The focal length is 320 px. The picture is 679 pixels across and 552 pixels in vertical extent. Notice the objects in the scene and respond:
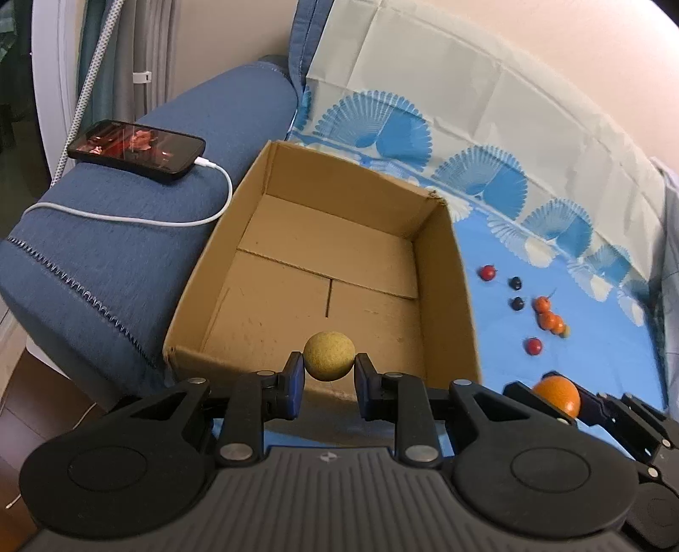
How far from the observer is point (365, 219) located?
500 millimetres

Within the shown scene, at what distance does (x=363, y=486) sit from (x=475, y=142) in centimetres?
75.2

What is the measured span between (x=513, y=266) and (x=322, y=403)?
582 millimetres

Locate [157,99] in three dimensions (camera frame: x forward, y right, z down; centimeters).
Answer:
(73.1, -52.7, -55.6)

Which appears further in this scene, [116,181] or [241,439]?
[116,181]

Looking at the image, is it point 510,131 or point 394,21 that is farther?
point 510,131

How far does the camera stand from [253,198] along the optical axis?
416 mm

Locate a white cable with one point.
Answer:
(127, 218)

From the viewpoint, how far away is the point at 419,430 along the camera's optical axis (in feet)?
0.222

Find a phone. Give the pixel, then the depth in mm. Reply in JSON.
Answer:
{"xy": [137, 148], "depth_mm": 260}

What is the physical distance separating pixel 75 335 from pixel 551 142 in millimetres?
924

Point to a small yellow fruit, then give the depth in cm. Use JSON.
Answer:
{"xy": [329, 354], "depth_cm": 13.3}

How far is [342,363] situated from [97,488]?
0.107m

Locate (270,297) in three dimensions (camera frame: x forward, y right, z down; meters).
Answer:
(0.378, -0.073, 0.017)

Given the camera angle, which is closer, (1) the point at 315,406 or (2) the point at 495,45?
(1) the point at 315,406

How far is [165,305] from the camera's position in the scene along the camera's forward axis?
0.833 feet

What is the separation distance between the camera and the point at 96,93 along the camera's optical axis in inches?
19.13

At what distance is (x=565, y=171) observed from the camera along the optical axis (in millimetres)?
617

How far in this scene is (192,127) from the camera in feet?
1.117

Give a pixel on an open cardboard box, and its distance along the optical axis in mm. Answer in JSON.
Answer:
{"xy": [449, 271], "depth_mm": 385}

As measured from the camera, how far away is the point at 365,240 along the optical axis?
1.604ft
